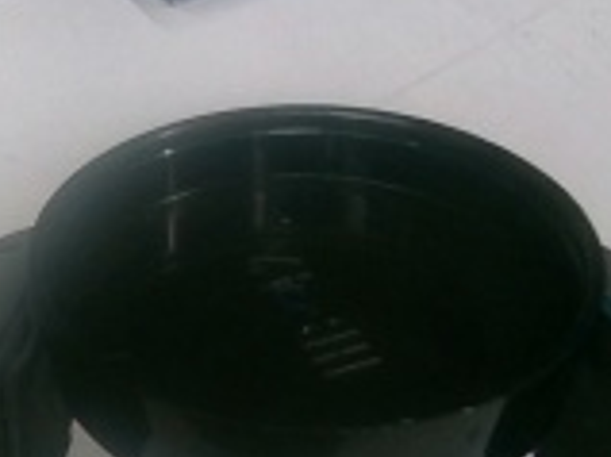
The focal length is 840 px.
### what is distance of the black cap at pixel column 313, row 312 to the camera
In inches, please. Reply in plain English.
Measured from the camera, the black cap at pixel column 313, row 312 is 3.4 in away.

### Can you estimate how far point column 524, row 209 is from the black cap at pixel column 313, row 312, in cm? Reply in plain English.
A straight line from the black cap at pixel column 313, row 312 to point column 524, row 209 would be 2.3 cm long.

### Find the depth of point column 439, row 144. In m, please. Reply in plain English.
The distance from the camera to point column 439, row 144 is 0.088 m.

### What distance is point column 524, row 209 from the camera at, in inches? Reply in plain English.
Point column 524, row 209 appears at a camera distance of 3.4 in.

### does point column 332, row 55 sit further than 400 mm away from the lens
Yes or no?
No

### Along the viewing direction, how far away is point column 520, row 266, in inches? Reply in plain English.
Seen from the camera, point column 520, row 266 lies at a depth of 3.4 in.

